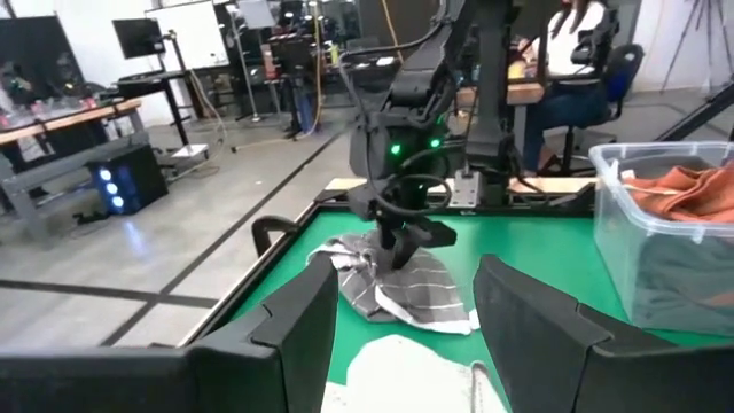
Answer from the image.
Say the depth of the checked towel @ <400, 286>.
Answer: ~0.53 m
Say the depth of pixel <141, 162>.
Answer: ~3.30 m
Say the depth of pixel <107, 318>.
Answer: ~1.99 m
Say the depth of pixel <711, 223>.
Answer: ~0.35 m
Say the depth of pixel <28, 313>.
Answer: ~2.12 m
